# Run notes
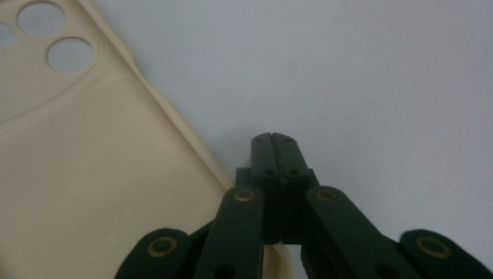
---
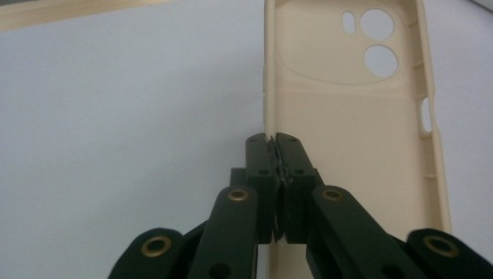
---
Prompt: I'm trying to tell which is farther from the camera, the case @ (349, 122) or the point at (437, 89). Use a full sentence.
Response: Seen from the camera, of the case @ (349, 122) and the point at (437, 89) the further one is the point at (437, 89).

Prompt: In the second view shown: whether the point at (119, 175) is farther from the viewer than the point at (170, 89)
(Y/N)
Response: N

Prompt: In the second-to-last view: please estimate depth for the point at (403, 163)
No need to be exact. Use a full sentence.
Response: The estimated depth of the point at (403, 163) from the camera is 13 centimetres.

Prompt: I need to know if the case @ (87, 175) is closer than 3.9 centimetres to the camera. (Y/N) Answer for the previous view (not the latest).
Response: N

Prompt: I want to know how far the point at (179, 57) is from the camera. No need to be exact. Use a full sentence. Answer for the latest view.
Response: Along the camera's viewing axis, the point at (179, 57) is 23 centimetres out.

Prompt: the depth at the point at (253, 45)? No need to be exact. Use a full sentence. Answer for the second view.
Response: The z-distance from the camera to the point at (253, 45) is 25 centimetres.

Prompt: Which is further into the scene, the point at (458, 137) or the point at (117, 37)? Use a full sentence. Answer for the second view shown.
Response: As for the point at (458, 137) and the point at (117, 37), the farther away is the point at (117, 37).

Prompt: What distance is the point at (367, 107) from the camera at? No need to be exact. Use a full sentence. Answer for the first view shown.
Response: As far as I can tell, the point at (367, 107) is 13 centimetres from the camera.

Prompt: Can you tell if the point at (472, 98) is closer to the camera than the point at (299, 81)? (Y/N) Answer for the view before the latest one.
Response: N

